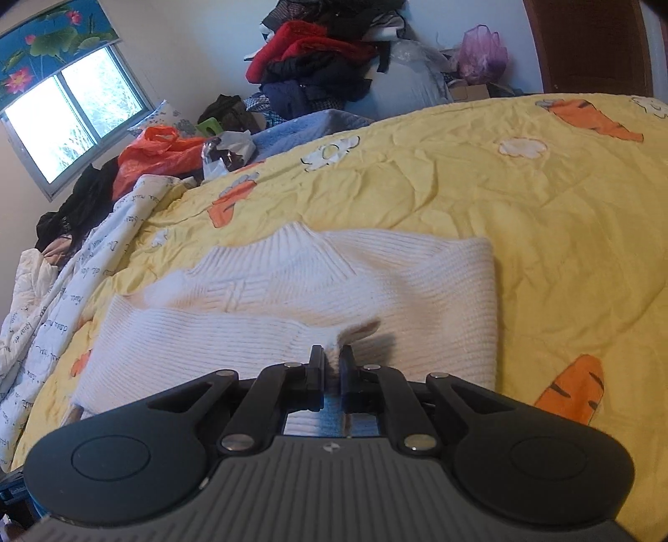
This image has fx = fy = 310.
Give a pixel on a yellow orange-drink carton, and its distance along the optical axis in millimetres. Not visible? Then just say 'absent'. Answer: absent
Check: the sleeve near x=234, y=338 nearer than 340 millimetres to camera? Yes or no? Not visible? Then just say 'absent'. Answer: yes
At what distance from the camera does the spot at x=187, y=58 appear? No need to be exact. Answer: 2035 millimetres
